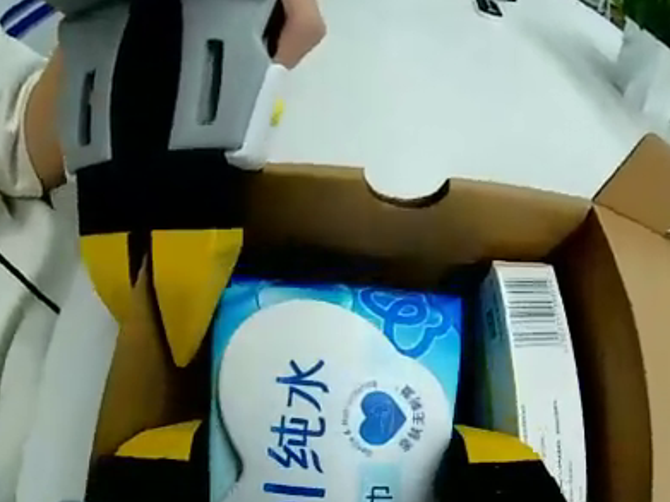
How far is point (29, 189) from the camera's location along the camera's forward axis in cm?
22.1

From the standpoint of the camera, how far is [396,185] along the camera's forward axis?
0.240 m

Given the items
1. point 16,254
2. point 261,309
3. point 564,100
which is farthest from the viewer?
point 564,100

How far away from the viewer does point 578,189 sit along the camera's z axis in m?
0.257

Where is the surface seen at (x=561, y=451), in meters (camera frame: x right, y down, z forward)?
(0.076, 0.064, 0.088)

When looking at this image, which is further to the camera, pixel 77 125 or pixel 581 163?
pixel 581 163

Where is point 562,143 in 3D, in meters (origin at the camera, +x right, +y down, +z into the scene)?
(0.225, -0.108, 0.293)

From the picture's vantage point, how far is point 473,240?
13.3cm

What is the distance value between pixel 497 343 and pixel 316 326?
0.067 metres

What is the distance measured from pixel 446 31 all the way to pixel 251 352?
1.671 ft

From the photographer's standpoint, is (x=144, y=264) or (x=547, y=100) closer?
(x=144, y=264)

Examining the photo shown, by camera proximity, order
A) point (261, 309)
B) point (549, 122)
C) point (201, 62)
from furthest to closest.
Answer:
1. point (549, 122)
2. point (261, 309)
3. point (201, 62)

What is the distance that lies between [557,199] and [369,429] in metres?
0.104

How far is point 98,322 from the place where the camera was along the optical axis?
0.570ft

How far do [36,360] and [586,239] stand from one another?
0.320m

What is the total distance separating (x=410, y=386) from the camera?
105 mm

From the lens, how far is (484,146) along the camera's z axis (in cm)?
27.4

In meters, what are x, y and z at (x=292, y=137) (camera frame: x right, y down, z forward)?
(-0.032, -0.087, 0.265)

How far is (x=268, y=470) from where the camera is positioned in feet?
0.287

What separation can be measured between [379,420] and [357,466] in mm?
15

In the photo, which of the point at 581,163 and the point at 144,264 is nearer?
the point at 144,264

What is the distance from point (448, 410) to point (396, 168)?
184 millimetres

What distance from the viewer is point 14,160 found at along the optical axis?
19.6 centimetres
